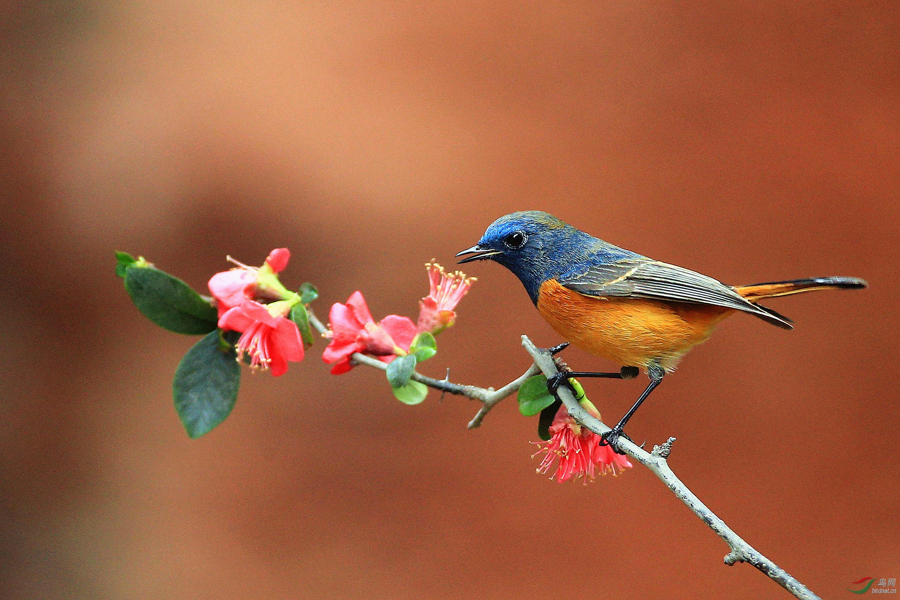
[request] How much length does the bird located at (622, 297) have in centimeters?
[reply] I'd put the bird located at (622, 297) at 14.8 cm.
[request] What's the z-distance of the bird located at (622, 297) from the camera in centimeters?
[reply] Depth: 34.1 cm.
